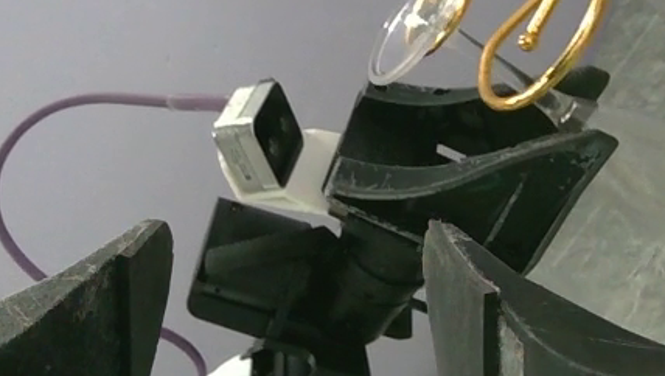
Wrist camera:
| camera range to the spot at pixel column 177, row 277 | 75cm. |
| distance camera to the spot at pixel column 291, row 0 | 75cm. |
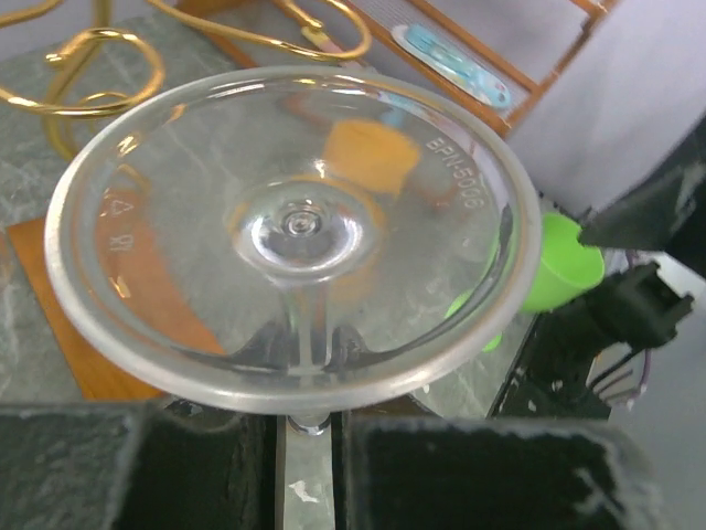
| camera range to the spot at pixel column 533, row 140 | 79cm. |
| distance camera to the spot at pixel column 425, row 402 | 51cm. |
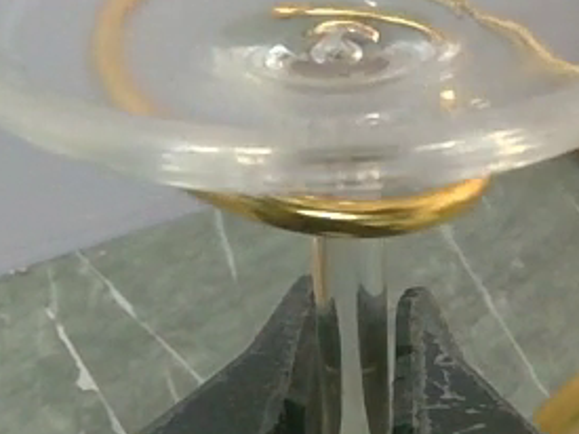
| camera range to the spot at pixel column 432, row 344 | 11cm. |
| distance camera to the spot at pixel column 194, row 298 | 54cm. |
